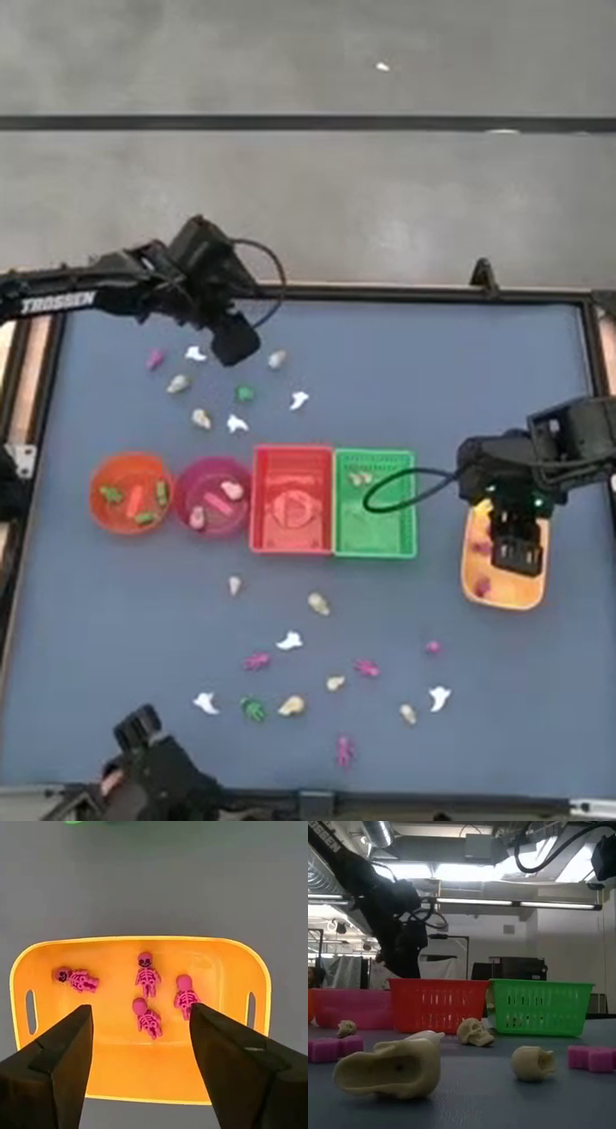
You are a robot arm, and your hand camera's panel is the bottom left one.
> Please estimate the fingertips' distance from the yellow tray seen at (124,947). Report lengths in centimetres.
11.0
